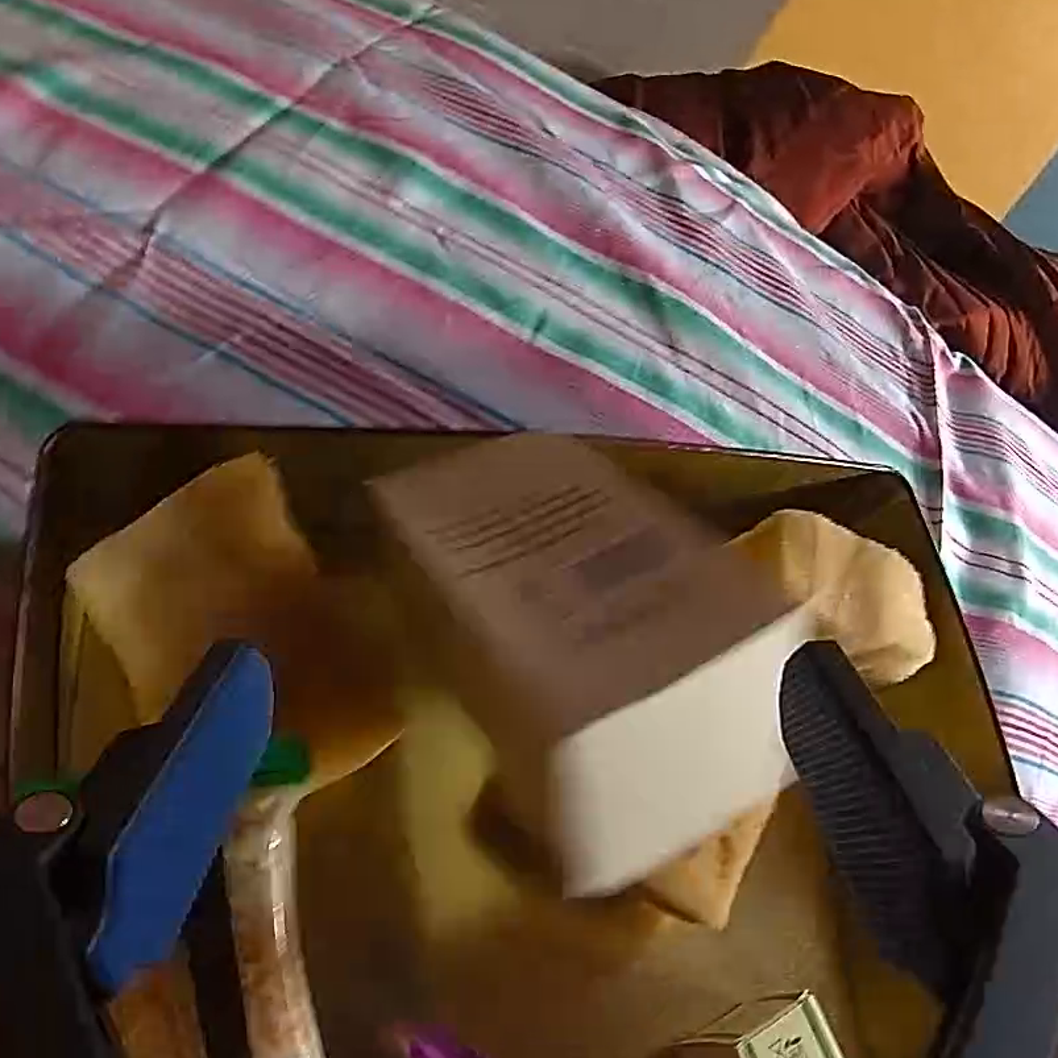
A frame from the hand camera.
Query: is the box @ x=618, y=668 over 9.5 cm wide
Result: No.
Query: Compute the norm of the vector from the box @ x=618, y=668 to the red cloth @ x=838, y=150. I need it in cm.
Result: 47.9 cm.
